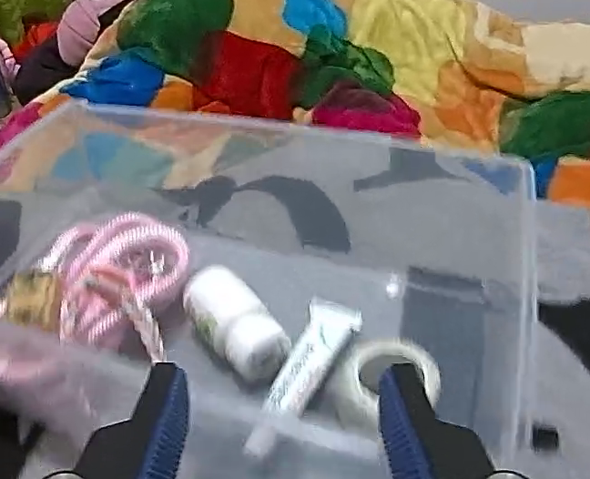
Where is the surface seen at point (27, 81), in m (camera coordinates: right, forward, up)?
(-0.516, 0.974, 0.308)

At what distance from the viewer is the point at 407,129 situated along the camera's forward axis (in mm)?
680

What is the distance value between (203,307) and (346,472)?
0.112 meters

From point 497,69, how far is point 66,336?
665 mm

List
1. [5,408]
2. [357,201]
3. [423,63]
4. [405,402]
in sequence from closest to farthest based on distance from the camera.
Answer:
[405,402] < [5,408] < [357,201] < [423,63]

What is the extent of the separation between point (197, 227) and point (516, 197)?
17.7 cm

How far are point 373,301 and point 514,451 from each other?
151 millimetres

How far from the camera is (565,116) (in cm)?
61.3

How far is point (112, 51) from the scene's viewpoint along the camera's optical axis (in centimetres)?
73.0

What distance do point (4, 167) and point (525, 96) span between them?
25.12 inches

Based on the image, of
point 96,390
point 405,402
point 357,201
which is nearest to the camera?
point 405,402

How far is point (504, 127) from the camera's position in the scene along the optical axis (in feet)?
2.216

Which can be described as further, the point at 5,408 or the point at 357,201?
the point at 357,201

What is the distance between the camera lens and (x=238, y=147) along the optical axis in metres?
0.280

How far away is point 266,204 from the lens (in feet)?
0.971

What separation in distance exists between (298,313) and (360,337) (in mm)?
34

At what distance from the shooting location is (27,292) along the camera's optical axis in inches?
9.19

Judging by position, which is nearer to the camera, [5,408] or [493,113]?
[5,408]

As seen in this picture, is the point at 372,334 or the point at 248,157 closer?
the point at 372,334

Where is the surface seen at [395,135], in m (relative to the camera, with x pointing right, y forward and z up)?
(0.123, 0.671, 0.127)

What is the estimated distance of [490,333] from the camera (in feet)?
0.838

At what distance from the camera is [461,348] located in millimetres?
250

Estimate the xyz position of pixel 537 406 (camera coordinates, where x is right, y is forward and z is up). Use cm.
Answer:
(10.5, 22.0, -7.2)
